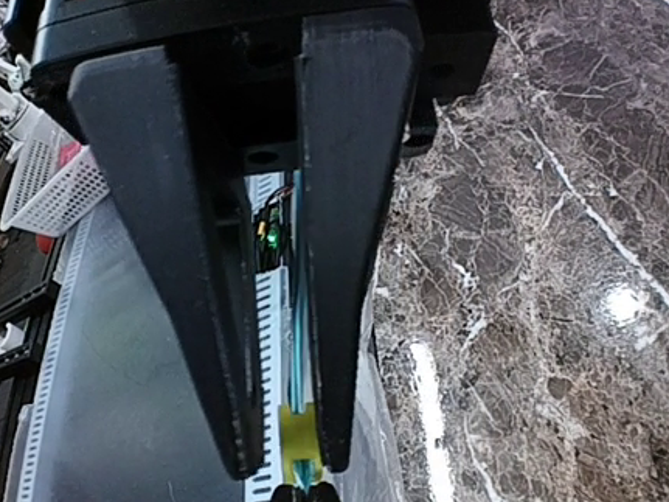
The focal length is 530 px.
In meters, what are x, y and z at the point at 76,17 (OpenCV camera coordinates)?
(-0.047, -0.042, 0.083)

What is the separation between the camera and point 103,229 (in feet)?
2.508

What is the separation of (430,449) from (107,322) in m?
0.451

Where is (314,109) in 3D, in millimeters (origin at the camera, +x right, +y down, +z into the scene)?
(-3, -22, 81)

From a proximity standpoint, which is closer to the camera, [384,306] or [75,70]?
[75,70]

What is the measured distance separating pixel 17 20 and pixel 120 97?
0.035 metres

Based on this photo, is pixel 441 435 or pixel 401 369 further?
pixel 401 369

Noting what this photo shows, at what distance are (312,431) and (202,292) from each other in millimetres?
33

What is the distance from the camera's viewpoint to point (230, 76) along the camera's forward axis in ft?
0.300

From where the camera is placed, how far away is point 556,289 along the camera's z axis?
0.364m

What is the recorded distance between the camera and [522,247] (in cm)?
39.7

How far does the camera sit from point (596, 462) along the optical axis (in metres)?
0.288

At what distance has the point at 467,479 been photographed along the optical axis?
1.069 ft

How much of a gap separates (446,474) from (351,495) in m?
0.068

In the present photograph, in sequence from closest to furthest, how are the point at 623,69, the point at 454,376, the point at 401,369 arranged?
the point at 454,376 → the point at 401,369 → the point at 623,69

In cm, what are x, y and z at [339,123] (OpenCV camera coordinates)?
(0.1, -2.0, 8.2)

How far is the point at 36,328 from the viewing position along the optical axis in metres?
0.719

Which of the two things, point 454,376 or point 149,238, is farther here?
point 454,376

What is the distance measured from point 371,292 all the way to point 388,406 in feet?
0.339

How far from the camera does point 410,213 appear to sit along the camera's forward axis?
0.474 m

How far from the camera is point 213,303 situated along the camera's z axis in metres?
0.083

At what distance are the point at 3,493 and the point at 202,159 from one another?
0.719 metres

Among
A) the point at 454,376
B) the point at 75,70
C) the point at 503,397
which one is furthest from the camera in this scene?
the point at 454,376
